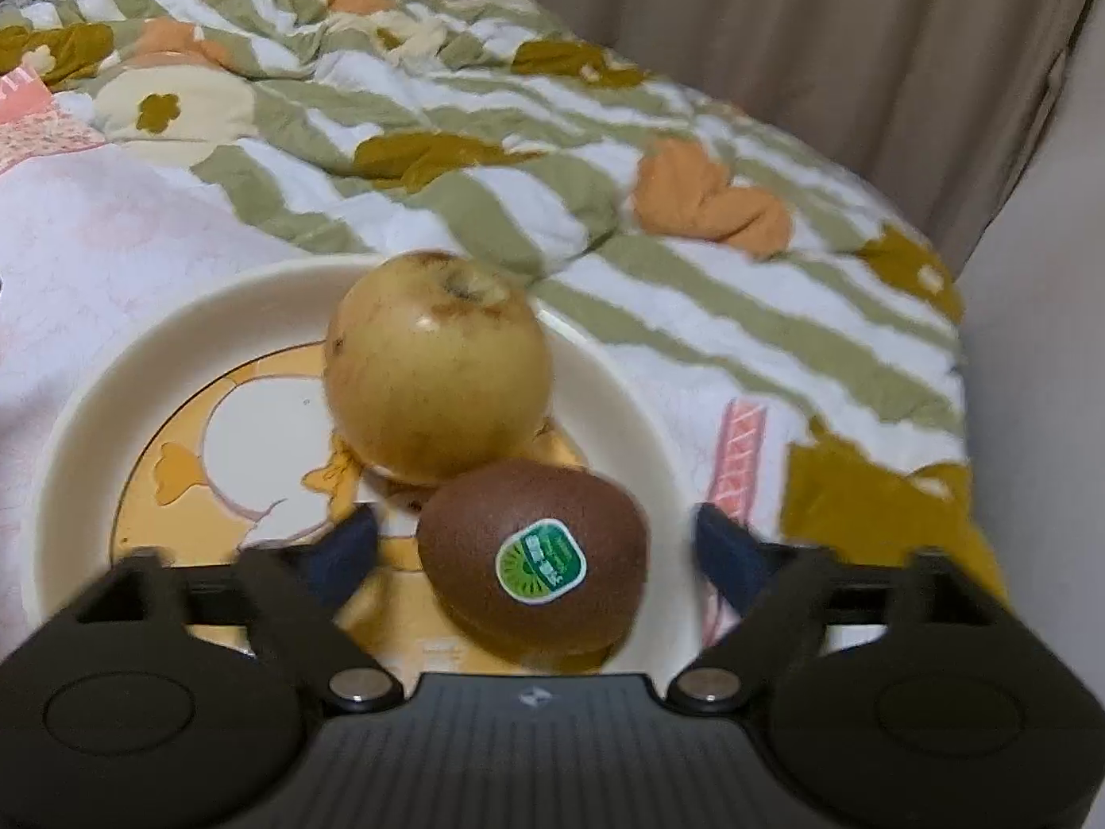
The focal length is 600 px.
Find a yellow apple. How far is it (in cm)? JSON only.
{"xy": [438, 358], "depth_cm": 15.3}
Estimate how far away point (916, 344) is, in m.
0.59
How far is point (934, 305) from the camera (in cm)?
68.9
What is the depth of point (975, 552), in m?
0.31
